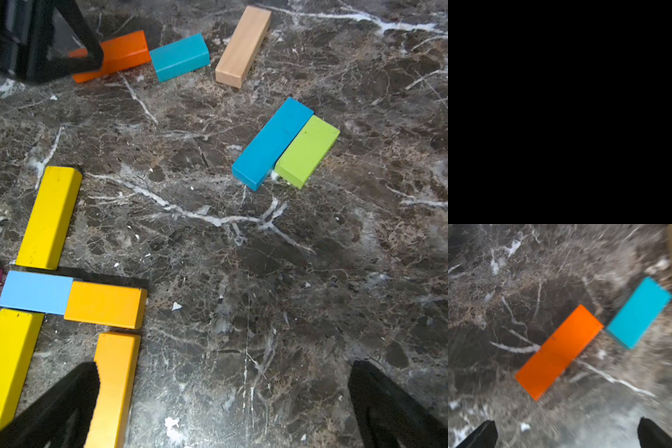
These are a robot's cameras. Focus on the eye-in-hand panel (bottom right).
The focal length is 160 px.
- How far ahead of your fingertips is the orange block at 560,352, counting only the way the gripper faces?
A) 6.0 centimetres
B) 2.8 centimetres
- A)
